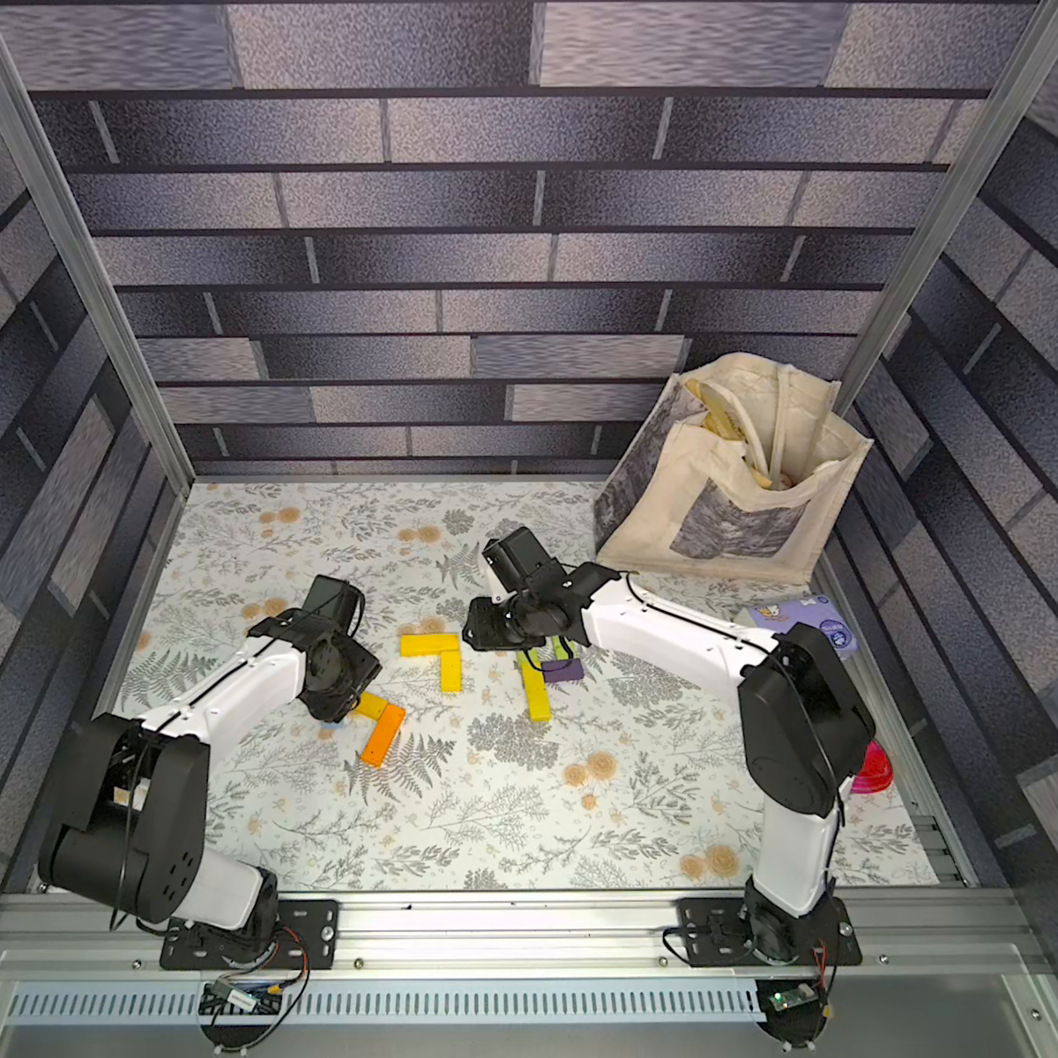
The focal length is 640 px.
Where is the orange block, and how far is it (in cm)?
(382, 740), 90.8 cm
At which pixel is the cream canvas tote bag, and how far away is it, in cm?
(741, 466), 87.4 cm
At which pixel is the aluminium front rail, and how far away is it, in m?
(581, 936), 0.769 m
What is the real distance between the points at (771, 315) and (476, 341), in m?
0.474
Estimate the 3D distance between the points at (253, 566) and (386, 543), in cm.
23.4
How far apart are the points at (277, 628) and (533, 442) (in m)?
0.704
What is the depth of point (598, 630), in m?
0.637
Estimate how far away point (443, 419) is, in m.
1.177
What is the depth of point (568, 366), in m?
1.094
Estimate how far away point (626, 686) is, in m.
0.963
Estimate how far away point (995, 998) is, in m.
0.731
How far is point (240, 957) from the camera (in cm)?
73.1
